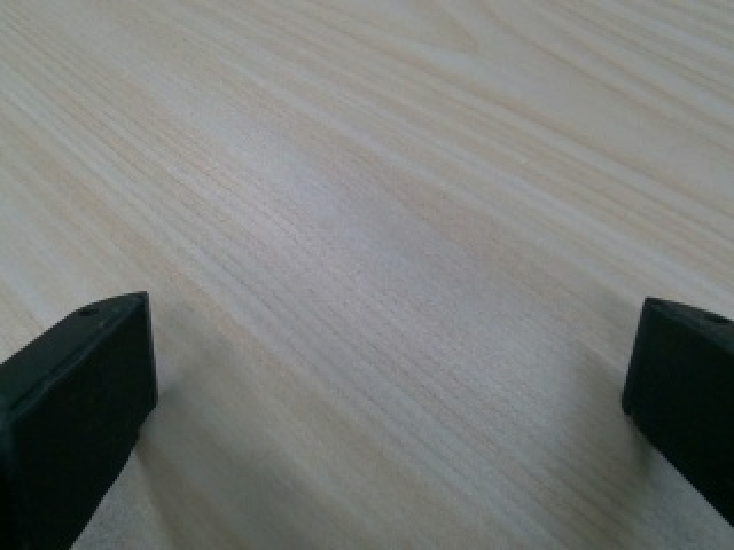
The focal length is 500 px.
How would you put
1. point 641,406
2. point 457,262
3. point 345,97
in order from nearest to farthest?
point 641,406, point 457,262, point 345,97

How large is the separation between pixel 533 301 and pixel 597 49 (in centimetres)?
8.7

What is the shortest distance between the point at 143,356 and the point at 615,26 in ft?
0.531

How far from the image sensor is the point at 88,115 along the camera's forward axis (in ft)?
0.426

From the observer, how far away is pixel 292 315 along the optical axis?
0.353 ft

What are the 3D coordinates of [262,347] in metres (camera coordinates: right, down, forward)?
(-0.022, 0.015, 0.104)

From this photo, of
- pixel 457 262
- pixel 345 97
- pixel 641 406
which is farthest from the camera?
pixel 345 97

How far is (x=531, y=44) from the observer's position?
5.89 inches

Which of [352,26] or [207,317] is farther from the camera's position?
[352,26]

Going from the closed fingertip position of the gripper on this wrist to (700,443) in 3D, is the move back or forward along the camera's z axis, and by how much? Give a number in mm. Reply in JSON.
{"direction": "back", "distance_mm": 40}

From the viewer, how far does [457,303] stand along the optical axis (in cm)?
11.1

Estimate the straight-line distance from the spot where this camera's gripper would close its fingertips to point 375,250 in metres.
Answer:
0.012

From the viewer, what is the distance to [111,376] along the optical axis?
0.067 m

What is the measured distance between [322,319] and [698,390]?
6.7 cm

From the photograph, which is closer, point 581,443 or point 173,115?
point 581,443

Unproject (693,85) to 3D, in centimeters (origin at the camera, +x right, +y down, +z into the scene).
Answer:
(9.2, -5.3, 14.4)

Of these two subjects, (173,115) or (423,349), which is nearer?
(423,349)

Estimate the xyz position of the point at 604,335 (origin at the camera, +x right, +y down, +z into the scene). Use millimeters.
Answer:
(50, 13, 109)

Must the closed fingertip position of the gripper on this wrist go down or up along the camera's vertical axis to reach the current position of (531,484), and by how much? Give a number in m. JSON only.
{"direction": "down", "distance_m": 0.033}

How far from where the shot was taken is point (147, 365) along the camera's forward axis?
0.265 feet

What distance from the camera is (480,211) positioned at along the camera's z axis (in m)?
0.122

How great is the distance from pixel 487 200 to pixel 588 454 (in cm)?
6.0

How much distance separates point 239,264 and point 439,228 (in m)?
0.047

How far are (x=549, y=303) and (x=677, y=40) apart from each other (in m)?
0.101

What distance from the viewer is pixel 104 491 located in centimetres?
6.7

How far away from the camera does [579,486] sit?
0.096 m

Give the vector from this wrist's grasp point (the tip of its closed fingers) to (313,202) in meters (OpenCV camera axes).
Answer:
(-0.016, -0.024, 0.008)
